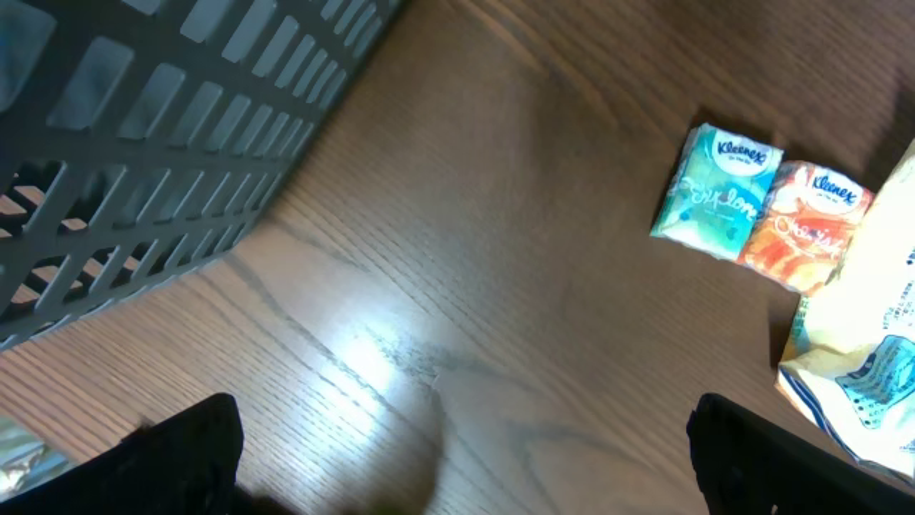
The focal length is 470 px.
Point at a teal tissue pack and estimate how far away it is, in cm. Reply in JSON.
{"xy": [729, 165], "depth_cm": 28.1}
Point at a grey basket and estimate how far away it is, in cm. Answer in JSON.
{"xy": [169, 95], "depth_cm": 15.2}
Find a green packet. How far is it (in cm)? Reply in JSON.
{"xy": [33, 462], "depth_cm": 35.5}
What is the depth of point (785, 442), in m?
0.070
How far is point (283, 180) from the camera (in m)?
0.320
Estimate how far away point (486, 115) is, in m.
0.313
